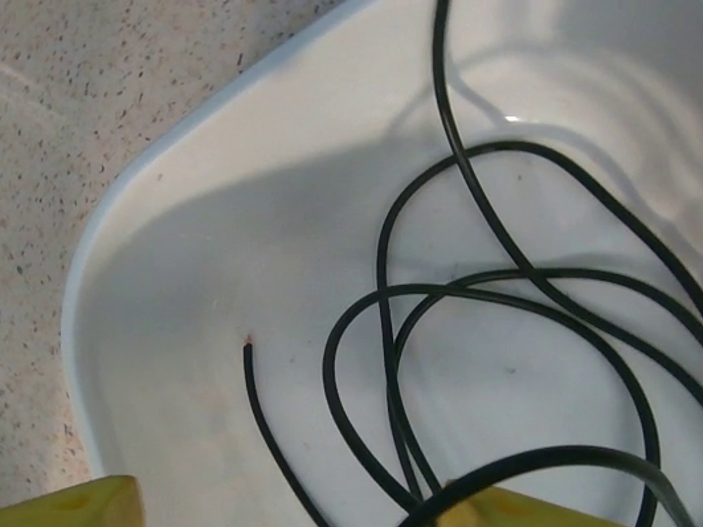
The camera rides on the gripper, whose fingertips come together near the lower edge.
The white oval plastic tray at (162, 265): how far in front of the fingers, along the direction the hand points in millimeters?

About 77mm

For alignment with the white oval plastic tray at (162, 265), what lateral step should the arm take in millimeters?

39mm to the left

